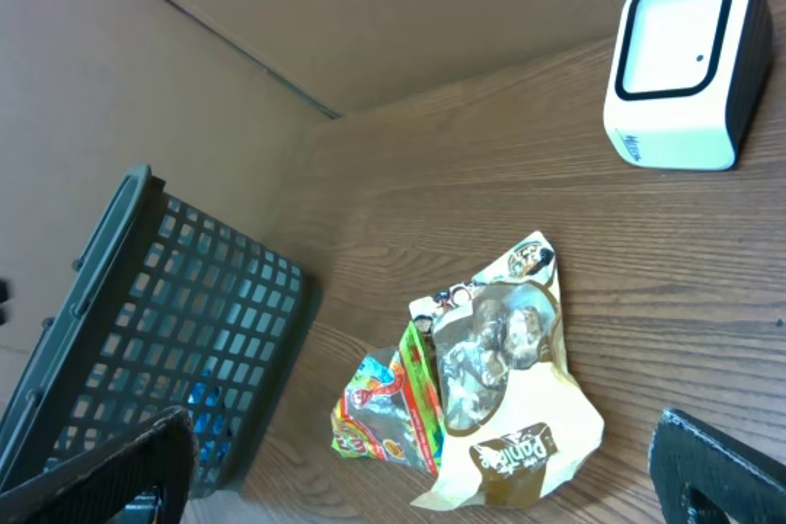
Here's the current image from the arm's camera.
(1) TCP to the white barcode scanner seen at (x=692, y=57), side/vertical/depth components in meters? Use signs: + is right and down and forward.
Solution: [0.181, -0.064, 0.274]
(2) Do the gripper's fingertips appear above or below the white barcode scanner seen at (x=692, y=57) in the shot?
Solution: below
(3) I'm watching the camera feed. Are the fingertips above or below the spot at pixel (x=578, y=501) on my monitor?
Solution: above
